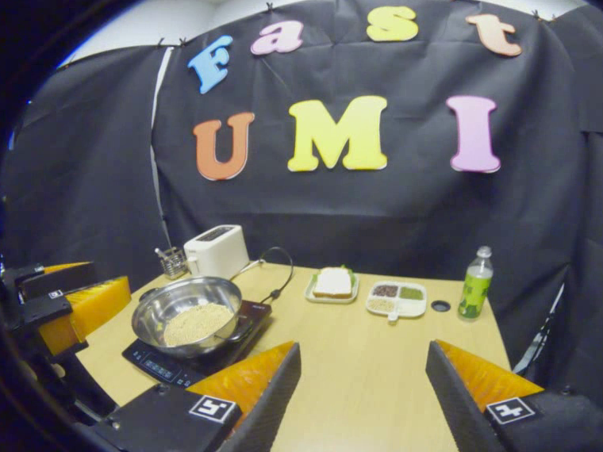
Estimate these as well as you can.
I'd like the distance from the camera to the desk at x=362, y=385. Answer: 14.8 in.
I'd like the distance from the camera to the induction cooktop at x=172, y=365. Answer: 15.2 in.
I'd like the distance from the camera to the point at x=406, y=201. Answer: 31.9 in.
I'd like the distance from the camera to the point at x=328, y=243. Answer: 38.2 in.
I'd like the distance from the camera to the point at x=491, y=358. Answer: 13.5 in.
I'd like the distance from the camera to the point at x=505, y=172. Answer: 24.4 in.
